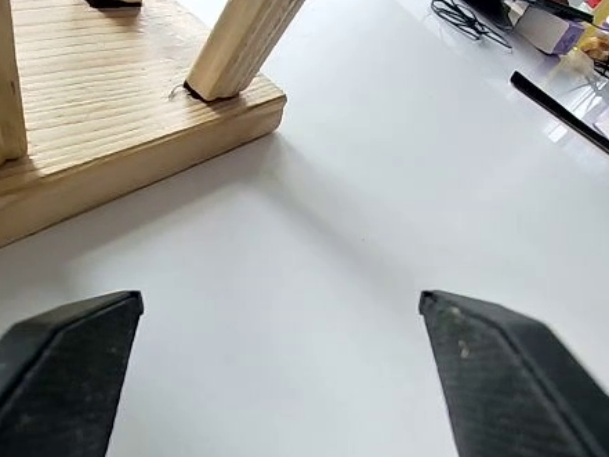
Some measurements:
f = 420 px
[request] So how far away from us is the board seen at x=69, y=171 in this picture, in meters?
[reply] 0.158 m
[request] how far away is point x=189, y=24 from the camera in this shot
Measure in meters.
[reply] 0.268 m
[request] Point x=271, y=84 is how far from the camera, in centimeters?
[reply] 25.6 cm
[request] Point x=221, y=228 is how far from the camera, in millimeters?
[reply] 206 mm
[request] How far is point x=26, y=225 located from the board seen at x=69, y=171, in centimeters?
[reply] 2.6 cm
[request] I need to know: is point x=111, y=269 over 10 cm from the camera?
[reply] Yes
